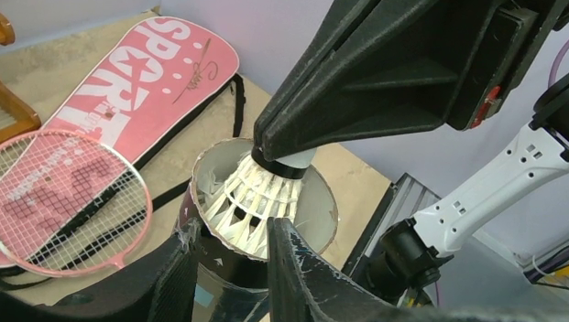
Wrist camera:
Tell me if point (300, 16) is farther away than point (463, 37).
yes
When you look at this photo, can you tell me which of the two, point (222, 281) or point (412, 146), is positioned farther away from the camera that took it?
point (412, 146)
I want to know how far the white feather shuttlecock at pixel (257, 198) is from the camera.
6 in
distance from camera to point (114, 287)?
3 in
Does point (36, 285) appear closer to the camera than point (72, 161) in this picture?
yes
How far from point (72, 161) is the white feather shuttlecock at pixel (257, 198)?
20 in
